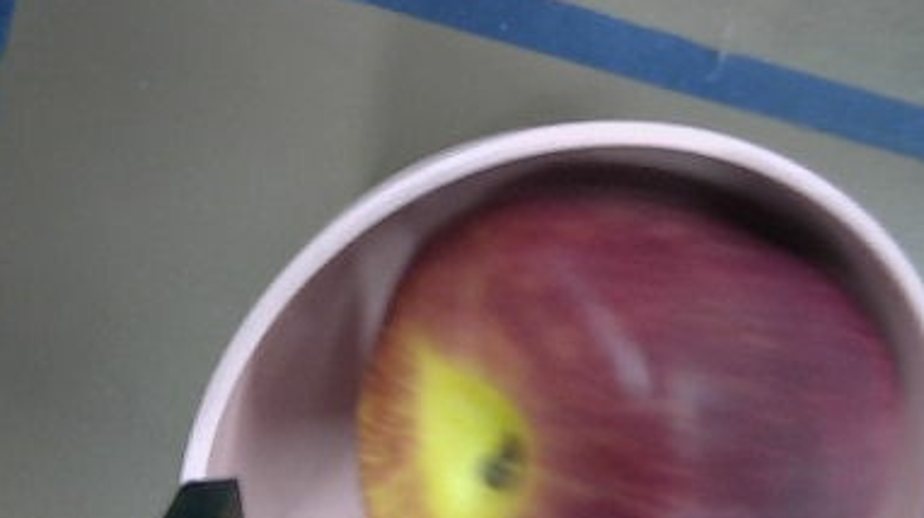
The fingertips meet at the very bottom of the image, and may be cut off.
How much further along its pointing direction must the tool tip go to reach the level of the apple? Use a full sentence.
The gripper's remaining advance to be level with the apple is 17 mm.
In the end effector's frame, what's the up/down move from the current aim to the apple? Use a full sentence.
Seen from the wrist camera, the apple sits off the gripper axis vertically, at 9 mm up.
